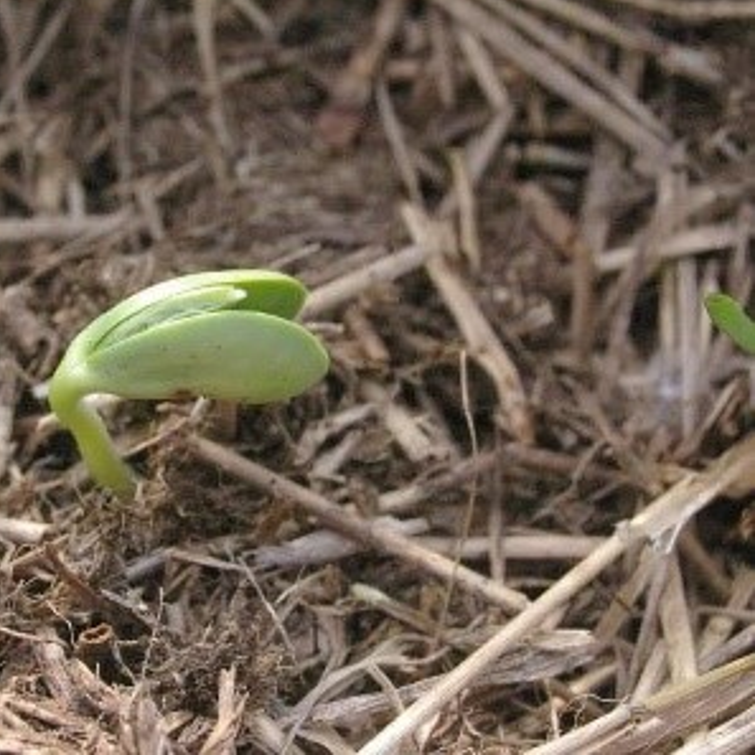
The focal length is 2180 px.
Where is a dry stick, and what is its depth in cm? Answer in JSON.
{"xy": [357, 524], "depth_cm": 28.7}
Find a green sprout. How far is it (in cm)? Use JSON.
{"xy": [186, 354], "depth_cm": 26.7}
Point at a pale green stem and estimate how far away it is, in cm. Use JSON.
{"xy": [92, 441], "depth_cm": 28.2}
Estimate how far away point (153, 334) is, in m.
0.265
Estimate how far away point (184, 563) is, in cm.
28.3
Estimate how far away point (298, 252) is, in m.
0.317
